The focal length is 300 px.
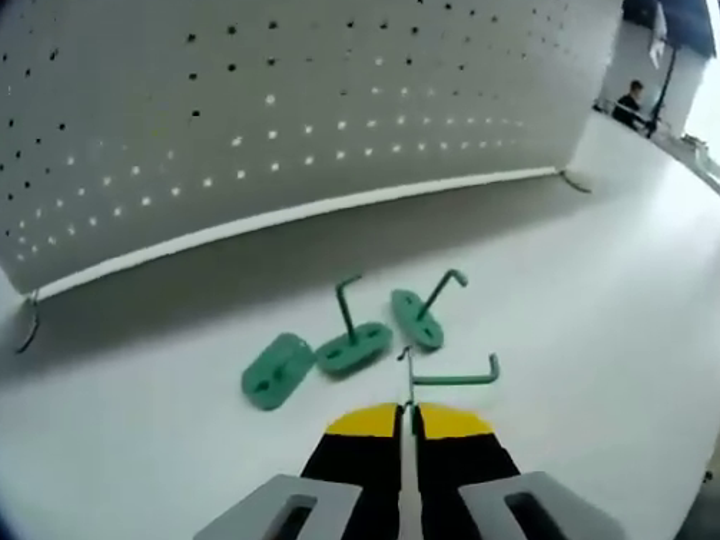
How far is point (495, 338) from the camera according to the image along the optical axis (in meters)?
0.175

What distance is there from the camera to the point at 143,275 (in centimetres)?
19.8

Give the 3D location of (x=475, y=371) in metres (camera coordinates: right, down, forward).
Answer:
(0.065, 0.059, 0.160)

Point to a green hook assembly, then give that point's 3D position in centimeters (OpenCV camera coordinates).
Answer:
[458,380], at (5.3, 6.2, 15.5)

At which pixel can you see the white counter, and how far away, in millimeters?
[613,297], 199 millimeters

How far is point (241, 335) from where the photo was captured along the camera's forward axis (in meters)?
0.172

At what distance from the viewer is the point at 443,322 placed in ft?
0.606

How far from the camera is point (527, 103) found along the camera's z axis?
25.7cm

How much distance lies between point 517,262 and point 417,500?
0.193 meters

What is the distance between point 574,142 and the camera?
33.9 cm

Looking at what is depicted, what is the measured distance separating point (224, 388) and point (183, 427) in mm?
34

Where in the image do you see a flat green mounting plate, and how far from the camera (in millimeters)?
(278, 370), 150 millimeters

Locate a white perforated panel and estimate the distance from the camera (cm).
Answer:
[298, 68], 16.5 cm

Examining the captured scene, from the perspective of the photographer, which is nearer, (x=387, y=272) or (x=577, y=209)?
(x=387, y=272)

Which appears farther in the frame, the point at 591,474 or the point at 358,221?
the point at 358,221

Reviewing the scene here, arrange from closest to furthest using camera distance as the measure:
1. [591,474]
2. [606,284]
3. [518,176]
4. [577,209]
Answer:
[591,474] < [606,284] < [577,209] < [518,176]

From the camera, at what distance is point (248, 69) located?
153 millimetres

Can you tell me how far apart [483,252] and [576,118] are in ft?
0.929

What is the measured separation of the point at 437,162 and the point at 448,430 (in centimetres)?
24.8

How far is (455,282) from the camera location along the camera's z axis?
0.208 m

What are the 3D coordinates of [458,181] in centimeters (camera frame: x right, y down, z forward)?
(10.2, -9.4, 29.9)
